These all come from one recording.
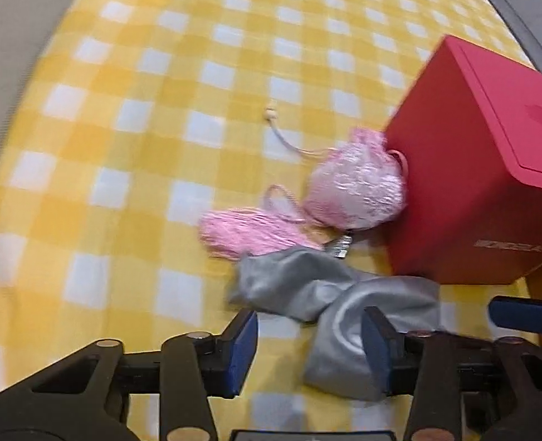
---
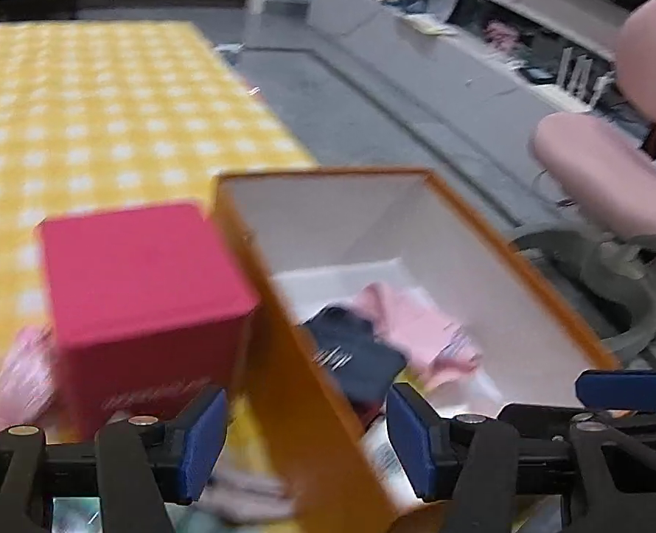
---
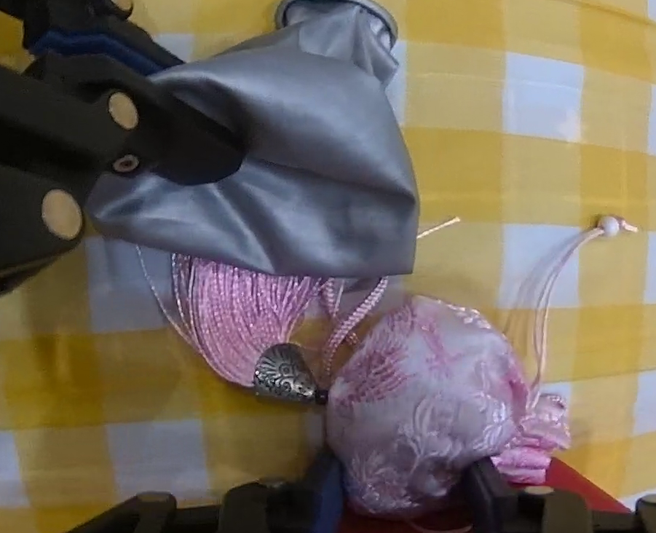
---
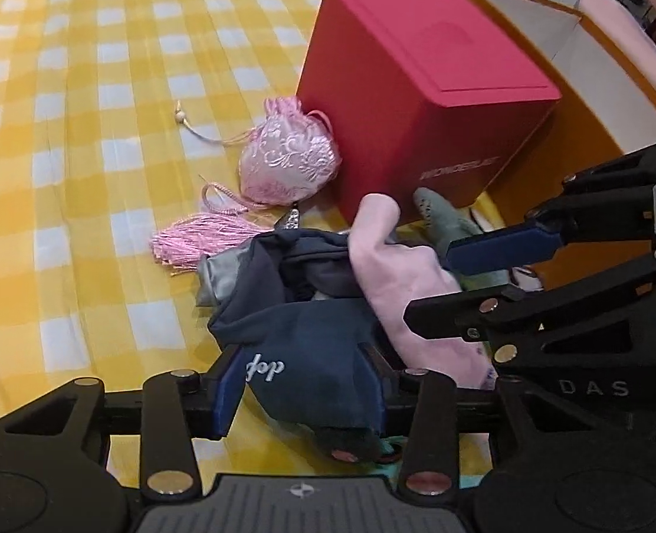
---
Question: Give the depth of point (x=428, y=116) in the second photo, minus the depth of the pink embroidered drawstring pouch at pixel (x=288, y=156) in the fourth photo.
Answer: 175.5 cm.

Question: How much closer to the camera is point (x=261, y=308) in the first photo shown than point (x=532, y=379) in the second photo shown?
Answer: 18.5 cm.

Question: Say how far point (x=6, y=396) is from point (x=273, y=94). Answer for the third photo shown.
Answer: Roughly 11.5 cm.

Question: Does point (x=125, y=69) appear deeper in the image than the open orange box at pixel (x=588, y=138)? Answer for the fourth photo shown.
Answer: Yes.

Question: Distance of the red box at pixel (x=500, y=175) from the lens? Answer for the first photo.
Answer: Roughly 16.9 cm.

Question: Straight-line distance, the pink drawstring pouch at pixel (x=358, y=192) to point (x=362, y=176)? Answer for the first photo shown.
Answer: Roughly 1.1 cm.

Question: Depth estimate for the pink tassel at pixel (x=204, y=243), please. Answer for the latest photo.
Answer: Roughly 24.3 cm.

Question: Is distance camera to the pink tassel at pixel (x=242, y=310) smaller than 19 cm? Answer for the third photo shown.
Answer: Yes.

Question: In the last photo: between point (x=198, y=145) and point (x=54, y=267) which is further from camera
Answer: Point (x=198, y=145).

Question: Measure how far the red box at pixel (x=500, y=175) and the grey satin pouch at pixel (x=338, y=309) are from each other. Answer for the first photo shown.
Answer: Roughly 10.2 cm.

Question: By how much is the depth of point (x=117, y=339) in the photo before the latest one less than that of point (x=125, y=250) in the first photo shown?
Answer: 7.6 cm.

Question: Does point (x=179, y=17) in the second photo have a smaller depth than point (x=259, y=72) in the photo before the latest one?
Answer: No.

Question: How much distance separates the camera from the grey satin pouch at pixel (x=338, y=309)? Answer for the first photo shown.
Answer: Roughly 20.3 cm.

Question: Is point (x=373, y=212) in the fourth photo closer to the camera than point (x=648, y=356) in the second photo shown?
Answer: Yes.

